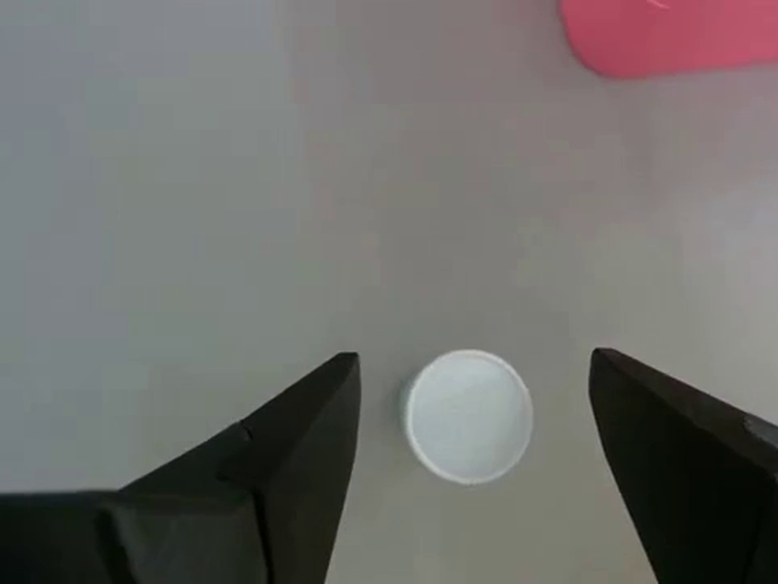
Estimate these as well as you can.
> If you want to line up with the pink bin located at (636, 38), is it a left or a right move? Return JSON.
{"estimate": "right"}
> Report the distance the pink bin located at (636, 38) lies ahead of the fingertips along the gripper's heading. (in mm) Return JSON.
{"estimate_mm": 86}
